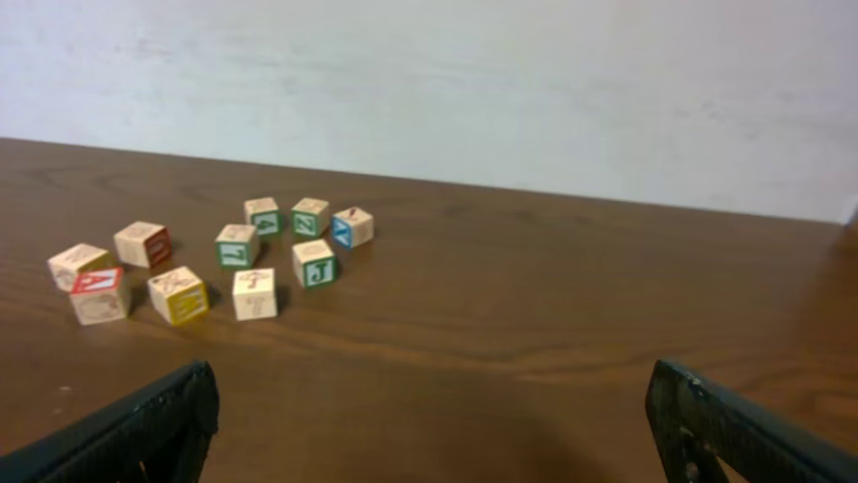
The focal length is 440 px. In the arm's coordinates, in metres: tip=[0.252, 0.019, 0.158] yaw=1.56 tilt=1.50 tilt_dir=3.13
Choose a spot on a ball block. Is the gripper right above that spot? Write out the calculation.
Ball block: at (177, 287)
Spot straight below the gripper: below the picture
Error right in the picture ≈ -0.184 m
Error up in the picture ≈ 0.200 m
Picture right, in the arm's axes = (cos(yaw), sin(yaw)) = (cos(1.56), sin(1.56)) = (0.011, 1.000)
Picture up, in the arm's axes = (-sin(yaw), cos(yaw)) = (-1.000, 0.011)
Move = error right * picture right + error up * picture up = -0.184 * (0.011, 1.000) + 0.200 * (-1.000, 0.011) = (-0.202, -0.182) m
New position = tip + move = (0.252, 0.019) + (-0.202, -0.182) = (0.050, -0.163) m
Length of the move = sqrt((-0.202)^2 + (-0.182)^2) = 0.272 m
Lined up (within 0.02 m)? 0.272 >= 0.02, so no
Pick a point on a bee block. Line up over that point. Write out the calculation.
Bee block: at (82, 259)
Spot straight below the gripper: below the picture
Error right in the picture ≈ -0.272 m
Error up in the picture ≈ 0.225 m
Picture right, in the arm's axes = (cos(yaw), sin(yaw)) = (cos(1.56), sin(1.56)) = (0.011, 1.000)
Picture up, in the arm's axes = (-sin(yaw), cos(yaw)) = (-1.000, 0.011)
Move = error right * picture right + error up * picture up = -0.272 * (0.011, 1.000) + 0.225 * (-1.000, 0.011) = (-0.228, -0.270) m
New position = tip + move = (0.252, 0.019) + (-0.228, -0.270) = (0.024, -0.251) m
Length of the move = sqrt((-0.228)^2 + (-0.270)^2) = 0.353 m
Lined up before the move (within 0.02 m)? 0.353 >= 0.02, so no
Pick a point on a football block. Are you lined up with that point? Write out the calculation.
Football block: at (314, 262)
Spot straight below the gripper: below the picture
Error right in the picture ≈ -0.093 m
Error up in the picture ≈ 0.253 m
Picture right, in the arm's axes = (cos(yaw), sin(yaw)) = (cos(1.56), sin(1.56)) = (0.011, 1.000)
Picture up, in the arm's axes = (-sin(yaw), cos(yaw)) = (-1.000, 0.011)
Move = error right * picture right + error up * picture up = -0.093 * (0.011, 1.000) + 0.253 * (-1.000, 0.011) = (-0.254, -0.090) m
New position = tip + move = (0.252, 0.019) + (-0.254, -0.090) = (-0.002, -0.071) m
Length of the move = sqrt((-0.254)^2 + (-0.090)^2) = 0.269 m
Lined up (within 0.02 m)? 0.269 >= 0.02, so no
